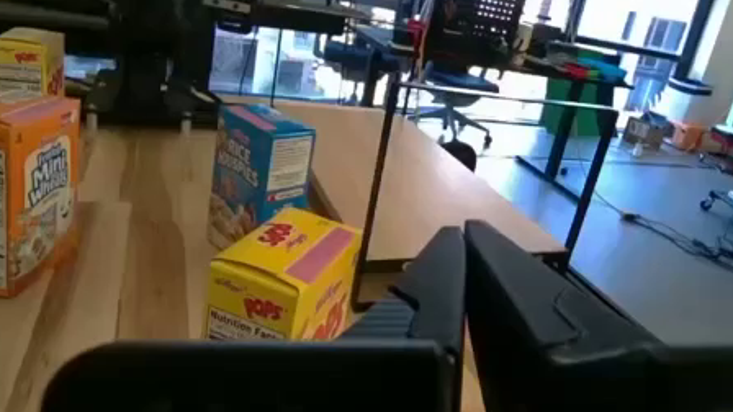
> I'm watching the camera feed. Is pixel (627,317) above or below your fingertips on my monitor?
Pixel (627,317) appears below the fingertips in the image.
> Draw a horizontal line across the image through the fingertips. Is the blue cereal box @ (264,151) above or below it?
In the image, the blue cereal box @ (264,151) is above the fingertips.
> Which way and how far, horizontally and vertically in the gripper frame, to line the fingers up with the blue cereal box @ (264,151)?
You'd move 12 cm left and 8 cm down.
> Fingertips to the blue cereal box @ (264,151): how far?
I estimate 31 cm.
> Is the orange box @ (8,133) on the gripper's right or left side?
Hmm, left.
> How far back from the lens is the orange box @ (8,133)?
Maybe 31 cm.
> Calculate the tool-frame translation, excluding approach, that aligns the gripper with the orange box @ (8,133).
Go 25 cm left and 4 cm down.
